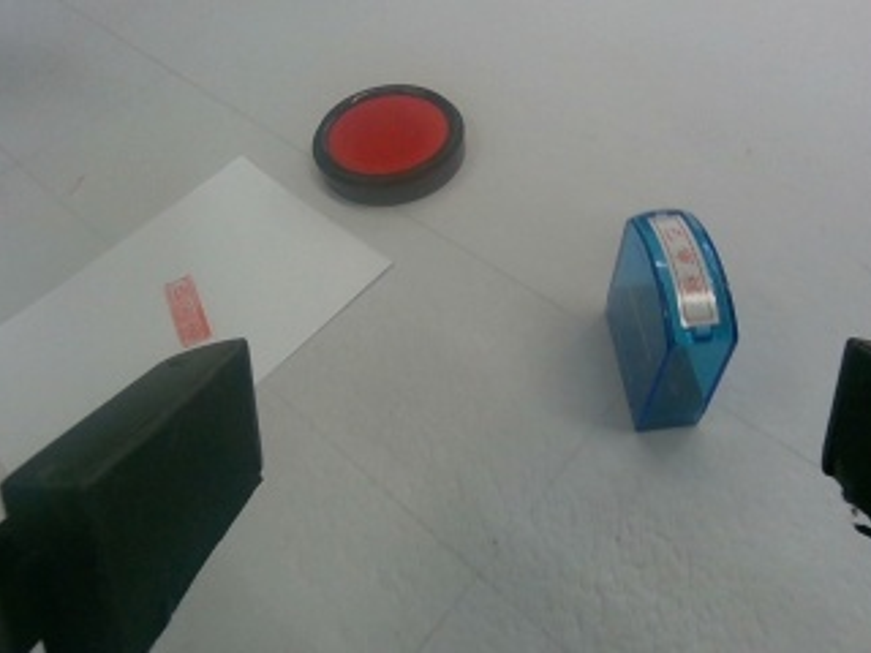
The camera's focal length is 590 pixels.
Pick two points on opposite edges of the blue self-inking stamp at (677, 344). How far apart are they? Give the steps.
Real size ~ 6.9 cm
Edges: (648, 214), (696, 424)
Size in pixels = sqrt((696 - 648)**2 + (424 - 214)**2) = 215 px
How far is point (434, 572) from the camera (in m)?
0.177
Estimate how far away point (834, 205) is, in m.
0.242
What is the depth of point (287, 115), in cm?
30.0
